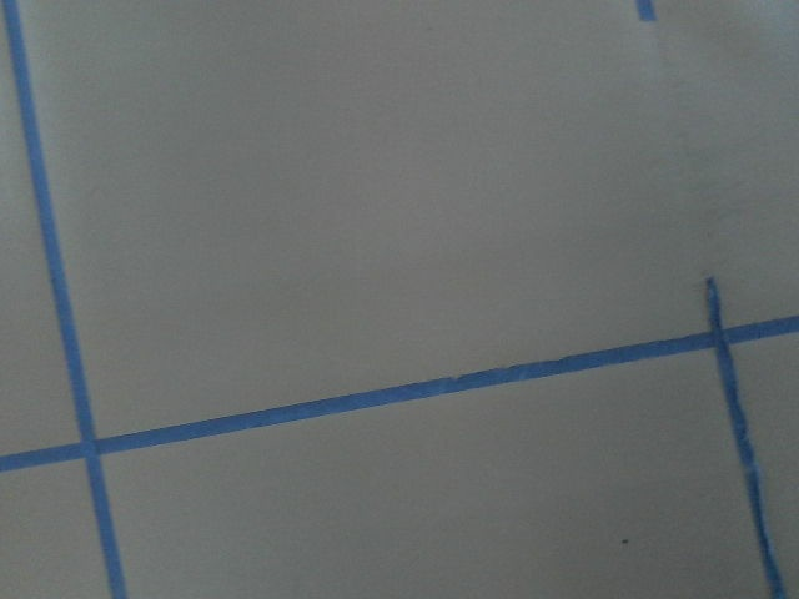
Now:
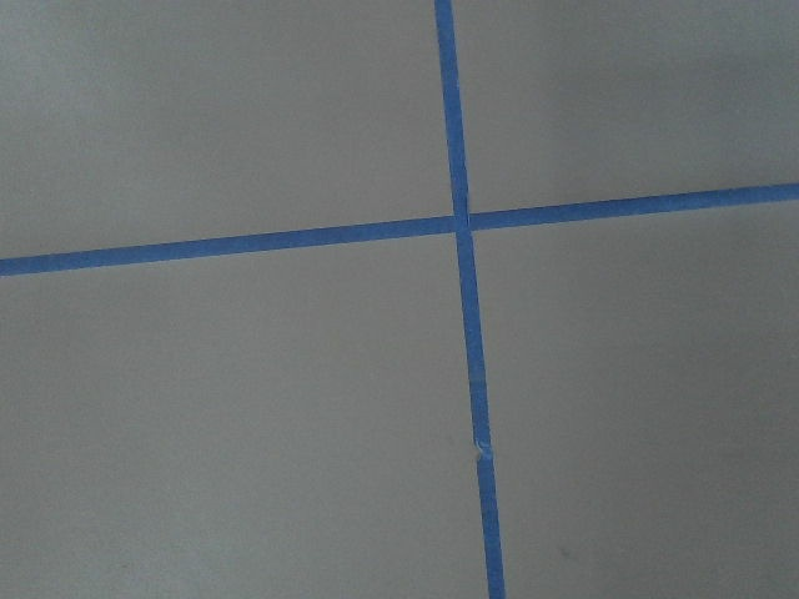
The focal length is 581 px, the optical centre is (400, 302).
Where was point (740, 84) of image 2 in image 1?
[338, 297]
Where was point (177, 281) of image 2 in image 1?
out of view
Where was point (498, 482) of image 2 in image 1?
out of view
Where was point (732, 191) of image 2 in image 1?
[340, 396]
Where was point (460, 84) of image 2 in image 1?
[85, 318]
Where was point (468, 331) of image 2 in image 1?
[109, 545]
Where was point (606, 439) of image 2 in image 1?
out of view
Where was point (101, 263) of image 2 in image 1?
out of view
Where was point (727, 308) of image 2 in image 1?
[346, 507]
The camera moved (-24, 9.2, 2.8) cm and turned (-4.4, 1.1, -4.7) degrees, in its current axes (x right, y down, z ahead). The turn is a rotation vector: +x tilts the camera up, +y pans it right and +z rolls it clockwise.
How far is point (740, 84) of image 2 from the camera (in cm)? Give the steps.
In image 1: (338, 297)
Lens distortion: small
Without the rotation = (338, 297) rotated by (4.4, -1.1, 4.7) degrees = (329, 247)
Parallax in x = 329 - 740 = -411 px
Pixels from centre = 329 - 400 = -71 px
Depth = (focal length * move right - pixels from centre * move ahead) / parallax = (581 * (-24) - (-71) * 2.8) / (-411) = (-13944 - (-198.8)) / (-411) = -13745.2 / (-411) = 33.4 cm
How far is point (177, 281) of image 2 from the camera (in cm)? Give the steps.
In image 1: out of view, so can't triangulate
Depth by eye ~ 34.3 cm
